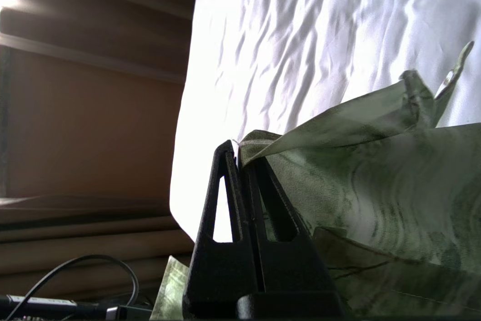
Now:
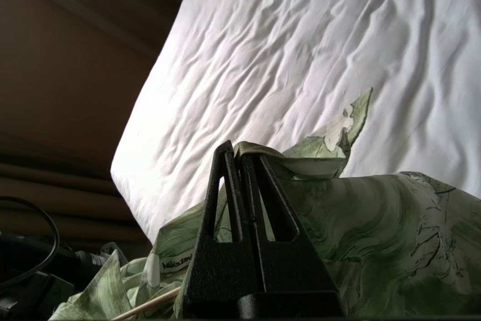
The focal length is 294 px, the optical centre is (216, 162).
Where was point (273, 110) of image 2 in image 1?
[323, 104]
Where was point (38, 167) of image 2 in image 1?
[110, 218]
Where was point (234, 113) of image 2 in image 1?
[278, 120]
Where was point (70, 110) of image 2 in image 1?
[124, 157]
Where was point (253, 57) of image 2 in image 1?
[282, 50]
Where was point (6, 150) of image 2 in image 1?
[79, 210]
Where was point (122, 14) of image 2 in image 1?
[146, 53]
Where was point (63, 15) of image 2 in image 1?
[94, 73]
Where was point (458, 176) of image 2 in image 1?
out of view
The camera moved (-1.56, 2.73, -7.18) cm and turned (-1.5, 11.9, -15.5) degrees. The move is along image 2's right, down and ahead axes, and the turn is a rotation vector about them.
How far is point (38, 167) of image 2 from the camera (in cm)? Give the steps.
In image 1: (110, 218)
Lens distortion: small
Without the rotation = (110, 218) rotated by (1.5, -11.9, 15.5) degrees = (24, 174)
Shift in x = 24 − 38 = -14 px
Pixels from centre = 24 − 216 = -192 px
Depth = (focal length × move right − pixels from centre × move ahead) / shift = (294 × (-1.56) − (-192) × (-7.18)) / (-14) = (-458.64 − 1378.56) / (-14) = -1837.2 / (-14) = 131.2 cm
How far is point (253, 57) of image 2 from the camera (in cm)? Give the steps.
In image 1: (282, 50)
Lens distortion: small
Without the rotation = (282, 50) rotated by (1.5, -11.9, 15.5) degrees = (249, 58)
Shift in x = 249 − 253 = -4 px, too small to triangulate
Estimated depth ≈ 55.3 cm
